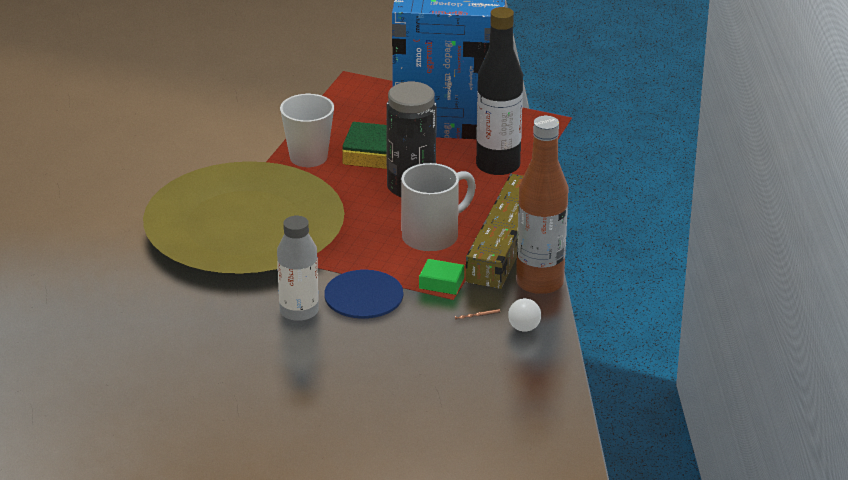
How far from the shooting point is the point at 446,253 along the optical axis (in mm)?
2808

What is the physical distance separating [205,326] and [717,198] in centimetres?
119.9

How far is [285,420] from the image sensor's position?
8.305 ft

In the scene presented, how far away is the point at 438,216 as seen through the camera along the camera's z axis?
9.131 feet

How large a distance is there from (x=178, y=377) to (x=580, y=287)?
5.961ft

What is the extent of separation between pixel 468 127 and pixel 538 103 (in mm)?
1880

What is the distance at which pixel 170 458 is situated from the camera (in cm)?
247.5

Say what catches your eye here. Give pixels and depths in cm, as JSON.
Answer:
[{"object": "cup", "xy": [307, 128], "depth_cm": 292.9}, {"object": "plate", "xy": [239, 215], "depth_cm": 287.0}]

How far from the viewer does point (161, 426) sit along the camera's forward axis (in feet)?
8.273

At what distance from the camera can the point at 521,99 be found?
2916 mm

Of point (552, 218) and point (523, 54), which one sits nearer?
point (552, 218)

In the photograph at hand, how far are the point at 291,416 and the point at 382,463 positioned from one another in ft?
0.442

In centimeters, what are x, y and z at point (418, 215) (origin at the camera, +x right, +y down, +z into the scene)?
(-0.7, -3.1, 278.4)

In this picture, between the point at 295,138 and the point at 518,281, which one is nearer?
the point at 518,281

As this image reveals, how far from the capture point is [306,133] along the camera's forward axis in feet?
9.628

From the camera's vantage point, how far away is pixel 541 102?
16.047 feet

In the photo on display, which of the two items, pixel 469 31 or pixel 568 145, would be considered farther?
pixel 568 145

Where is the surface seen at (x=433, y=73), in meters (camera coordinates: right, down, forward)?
(0.013, -0.225, 2.980)
